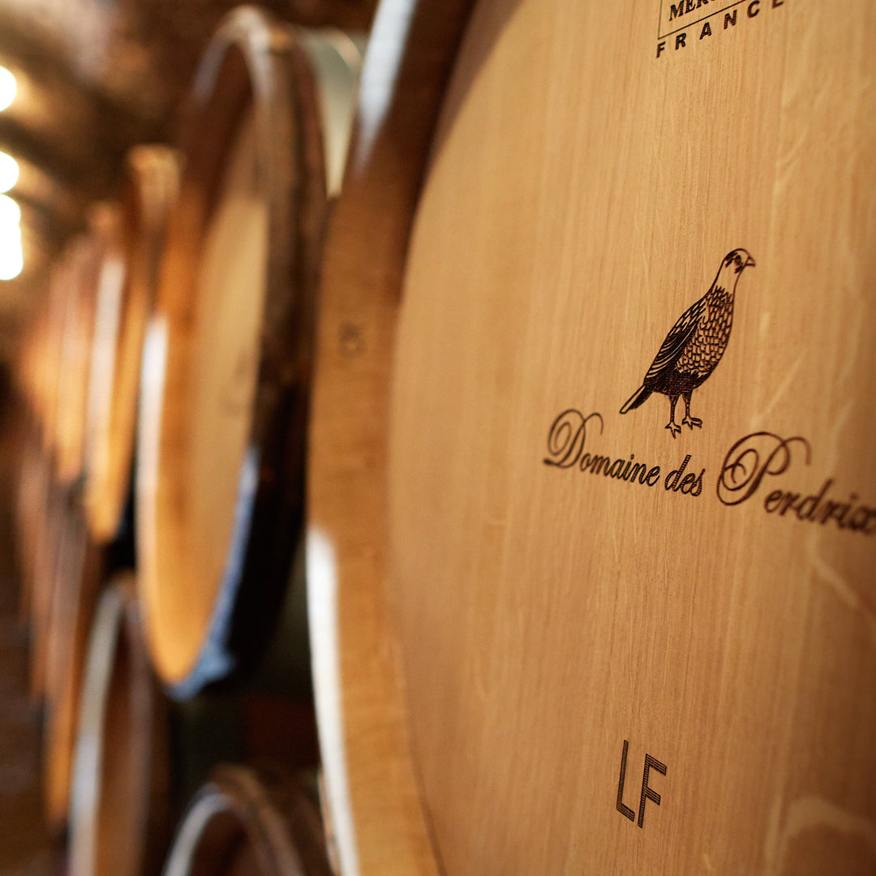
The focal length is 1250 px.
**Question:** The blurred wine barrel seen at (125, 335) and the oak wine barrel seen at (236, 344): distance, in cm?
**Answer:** 68.8

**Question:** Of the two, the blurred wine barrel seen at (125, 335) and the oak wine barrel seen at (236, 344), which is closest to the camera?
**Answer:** oak wine barrel

